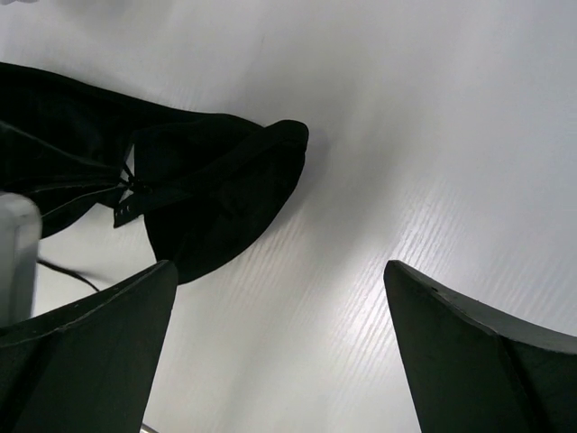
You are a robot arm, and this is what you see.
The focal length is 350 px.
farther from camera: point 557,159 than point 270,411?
nope

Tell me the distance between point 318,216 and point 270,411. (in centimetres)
Measured in 3D, the distance from point 318,216 to point 270,411 is 17.7 cm.

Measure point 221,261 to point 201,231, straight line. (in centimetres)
Measured point to point, point 221,261 and point 201,231 are 3.2 cm apart.

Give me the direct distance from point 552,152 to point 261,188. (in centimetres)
Measured point to point, point 552,152 and point 261,188 are 19.8 cm apart.

